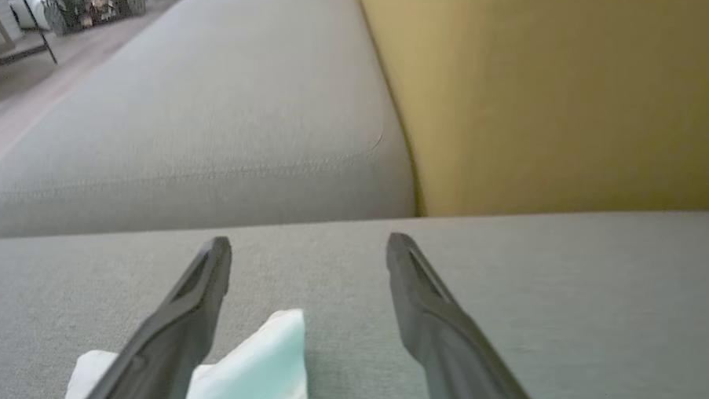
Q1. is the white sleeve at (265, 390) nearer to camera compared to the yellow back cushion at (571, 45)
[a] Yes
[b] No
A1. a

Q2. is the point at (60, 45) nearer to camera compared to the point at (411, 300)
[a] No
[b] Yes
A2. a

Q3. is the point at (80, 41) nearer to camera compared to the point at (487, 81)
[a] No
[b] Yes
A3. a

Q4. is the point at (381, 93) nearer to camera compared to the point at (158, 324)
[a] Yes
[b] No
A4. b

